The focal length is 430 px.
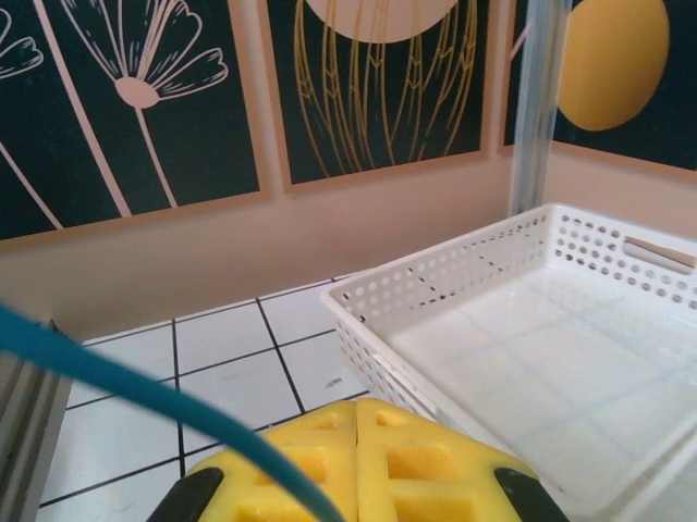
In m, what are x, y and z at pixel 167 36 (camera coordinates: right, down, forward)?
(-0.193, -0.245, 0.455)

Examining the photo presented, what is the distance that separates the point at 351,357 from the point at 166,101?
1.148 feet

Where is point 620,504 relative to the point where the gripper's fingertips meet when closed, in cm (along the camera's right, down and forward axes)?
(12.2, 7.5, 10.2)

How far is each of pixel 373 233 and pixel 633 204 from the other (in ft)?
1.173

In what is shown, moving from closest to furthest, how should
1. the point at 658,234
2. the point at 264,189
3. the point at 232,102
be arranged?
1. the point at 658,234
2. the point at 232,102
3. the point at 264,189

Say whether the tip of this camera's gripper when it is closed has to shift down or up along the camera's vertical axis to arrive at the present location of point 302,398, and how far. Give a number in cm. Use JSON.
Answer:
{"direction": "down", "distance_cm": 8.3}

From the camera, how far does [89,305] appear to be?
533mm

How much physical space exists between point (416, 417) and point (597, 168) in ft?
2.148

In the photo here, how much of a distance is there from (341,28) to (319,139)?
0.441 ft

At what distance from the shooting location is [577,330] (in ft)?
1.405

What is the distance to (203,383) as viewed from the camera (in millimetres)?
406

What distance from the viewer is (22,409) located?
0.395 metres

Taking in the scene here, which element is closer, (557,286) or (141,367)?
(141,367)

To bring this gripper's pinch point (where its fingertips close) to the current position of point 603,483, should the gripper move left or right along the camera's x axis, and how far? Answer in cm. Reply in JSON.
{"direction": "right", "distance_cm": 16.8}

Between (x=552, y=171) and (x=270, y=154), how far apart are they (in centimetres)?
45.0

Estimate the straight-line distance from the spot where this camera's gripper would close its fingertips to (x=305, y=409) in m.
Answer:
0.292

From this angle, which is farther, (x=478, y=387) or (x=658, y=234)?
(x=658, y=234)

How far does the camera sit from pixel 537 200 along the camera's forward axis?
0.723 metres

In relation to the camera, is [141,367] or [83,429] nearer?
[83,429]

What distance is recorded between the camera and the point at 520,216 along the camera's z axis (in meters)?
0.494

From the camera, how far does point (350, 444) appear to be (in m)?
0.071

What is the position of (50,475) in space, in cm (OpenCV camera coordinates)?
(-22.9, 16.2, 32.7)

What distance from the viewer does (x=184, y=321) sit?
503 millimetres

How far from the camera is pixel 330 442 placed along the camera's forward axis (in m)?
0.072

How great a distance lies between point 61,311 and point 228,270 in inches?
8.07

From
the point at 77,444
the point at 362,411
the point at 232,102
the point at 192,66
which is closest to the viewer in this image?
the point at 362,411

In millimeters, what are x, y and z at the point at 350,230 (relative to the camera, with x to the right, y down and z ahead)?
(3, -52, 636)
